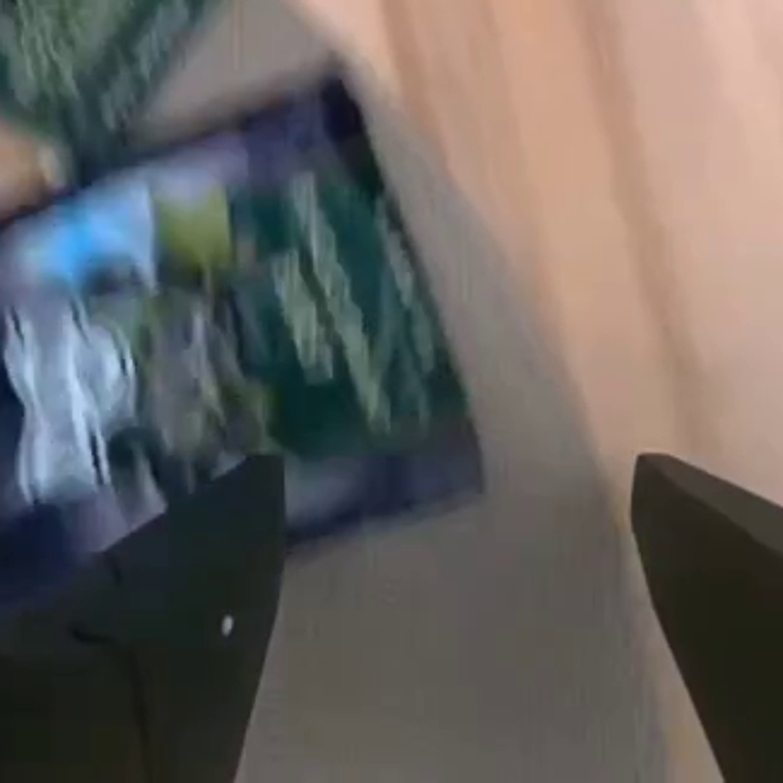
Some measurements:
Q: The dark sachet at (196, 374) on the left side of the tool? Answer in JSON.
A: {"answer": true}
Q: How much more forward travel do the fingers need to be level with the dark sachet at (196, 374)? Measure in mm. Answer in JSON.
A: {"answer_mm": 14}
